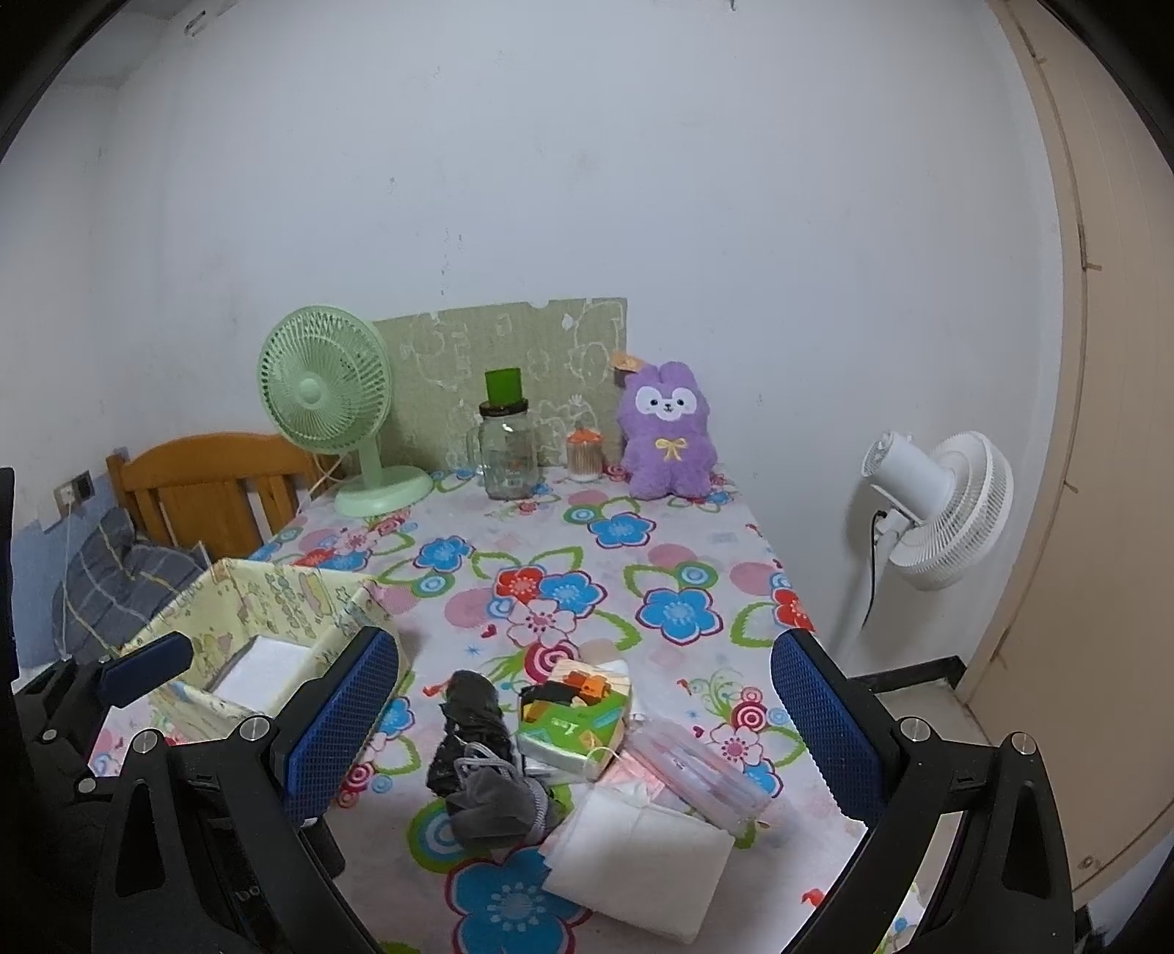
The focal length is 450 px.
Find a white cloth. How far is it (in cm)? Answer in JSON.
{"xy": [637, 862], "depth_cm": 18.0}
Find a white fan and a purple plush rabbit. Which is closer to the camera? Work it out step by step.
White fan: at (952, 494), depth ≈ 55.0 cm
Purple plush rabbit: at (670, 455), depth ≈ 62.5 cm
Depths: 55.0 < 62.5
Answer: white fan
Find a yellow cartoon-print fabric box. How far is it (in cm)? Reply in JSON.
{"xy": [238, 601], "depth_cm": 34.3}
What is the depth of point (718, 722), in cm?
29.3
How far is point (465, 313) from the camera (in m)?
0.694
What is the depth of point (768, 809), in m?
0.220
